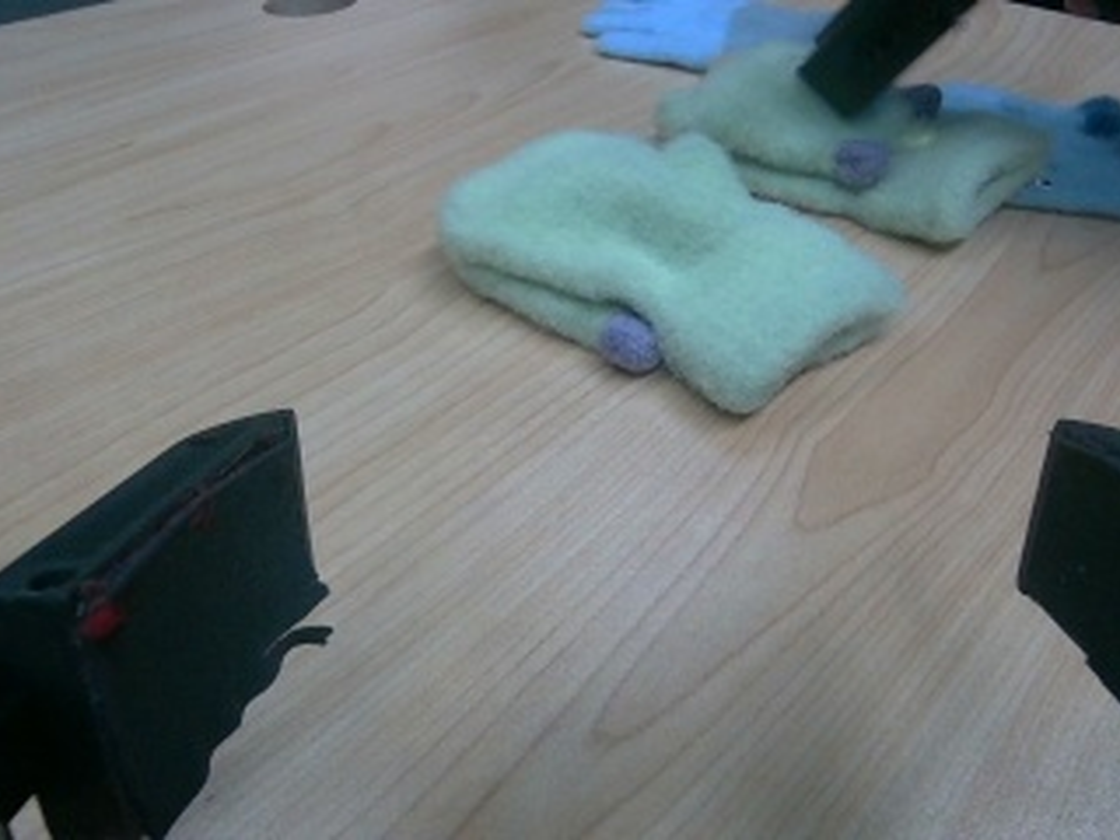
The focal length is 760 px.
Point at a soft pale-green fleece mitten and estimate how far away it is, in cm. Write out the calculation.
Pixel: (607, 232)
Edge pixels: (492, 166), (853, 346)
Size in the image = √((853 - 492)² + (346 - 166)²) = 403 px
True size ≈ 10.7 cm
Depth = focal length · true size / size in the image = 760 · 10.7 / 403 = 20.2 cm
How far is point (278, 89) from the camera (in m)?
0.32
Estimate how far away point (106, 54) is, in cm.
35.6
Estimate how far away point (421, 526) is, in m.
0.15
